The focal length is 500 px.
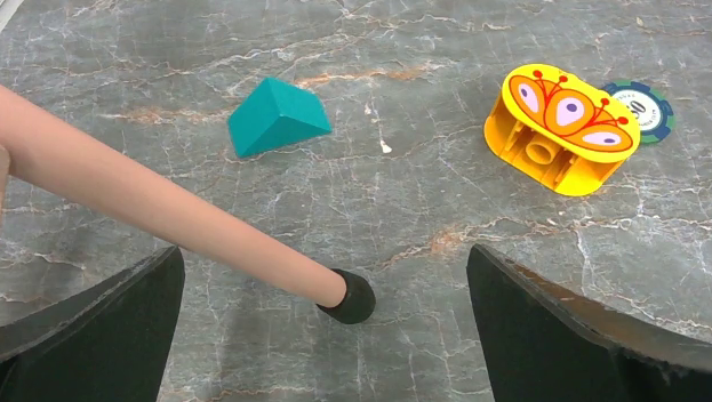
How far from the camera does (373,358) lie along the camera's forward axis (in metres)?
0.20

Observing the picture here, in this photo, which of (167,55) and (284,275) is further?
(167,55)

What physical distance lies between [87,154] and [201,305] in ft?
0.43

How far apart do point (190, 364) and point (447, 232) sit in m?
0.12

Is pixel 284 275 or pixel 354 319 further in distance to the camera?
pixel 354 319

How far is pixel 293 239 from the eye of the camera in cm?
22.4

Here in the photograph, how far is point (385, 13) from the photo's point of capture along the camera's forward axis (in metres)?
0.29

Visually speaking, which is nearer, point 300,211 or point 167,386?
point 167,386

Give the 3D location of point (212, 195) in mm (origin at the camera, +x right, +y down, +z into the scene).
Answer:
(-69, -2, 232)

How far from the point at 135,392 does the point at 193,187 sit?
0.14 meters

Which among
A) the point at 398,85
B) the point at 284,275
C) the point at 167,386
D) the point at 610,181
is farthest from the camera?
the point at 398,85

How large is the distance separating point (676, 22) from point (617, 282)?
0.581 feet

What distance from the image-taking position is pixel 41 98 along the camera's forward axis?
0.25 m

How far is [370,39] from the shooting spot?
282 mm

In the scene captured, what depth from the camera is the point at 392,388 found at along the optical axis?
19.6 cm

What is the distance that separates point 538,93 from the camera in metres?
0.23

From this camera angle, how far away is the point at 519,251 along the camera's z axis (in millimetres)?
226

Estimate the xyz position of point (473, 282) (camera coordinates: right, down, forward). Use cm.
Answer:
(3.5, 2.4, 15.0)

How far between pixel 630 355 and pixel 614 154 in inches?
6.36

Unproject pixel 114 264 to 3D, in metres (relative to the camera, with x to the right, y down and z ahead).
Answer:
(-0.107, 0.028, 0.213)

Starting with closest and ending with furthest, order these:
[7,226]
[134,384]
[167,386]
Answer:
[134,384]
[167,386]
[7,226]

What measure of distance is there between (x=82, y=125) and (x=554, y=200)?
9.37 inches

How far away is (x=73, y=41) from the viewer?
0.27 m
